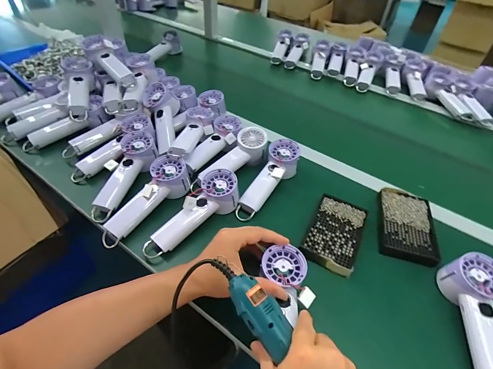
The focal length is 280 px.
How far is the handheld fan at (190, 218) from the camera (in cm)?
47.4
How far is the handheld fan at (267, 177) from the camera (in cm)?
55.4
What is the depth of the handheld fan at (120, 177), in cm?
53.4
